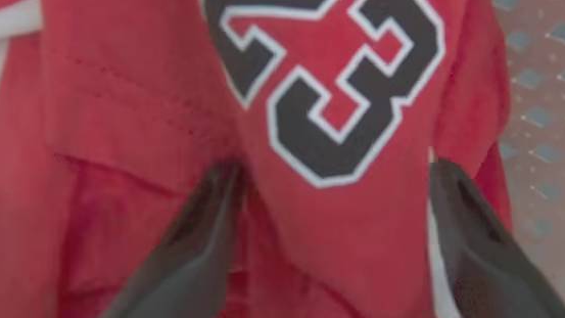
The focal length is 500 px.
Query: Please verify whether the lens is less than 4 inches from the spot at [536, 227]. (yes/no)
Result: No
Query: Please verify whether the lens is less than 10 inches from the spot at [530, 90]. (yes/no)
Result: Yes
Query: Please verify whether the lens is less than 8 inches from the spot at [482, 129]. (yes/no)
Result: Yes
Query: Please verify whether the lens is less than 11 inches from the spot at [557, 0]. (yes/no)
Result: Yes
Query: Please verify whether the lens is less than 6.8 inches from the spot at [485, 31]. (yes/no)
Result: Yes
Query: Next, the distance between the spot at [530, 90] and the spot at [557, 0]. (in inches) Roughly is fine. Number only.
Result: 1
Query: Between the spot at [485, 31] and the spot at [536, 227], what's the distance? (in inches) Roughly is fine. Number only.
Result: 2
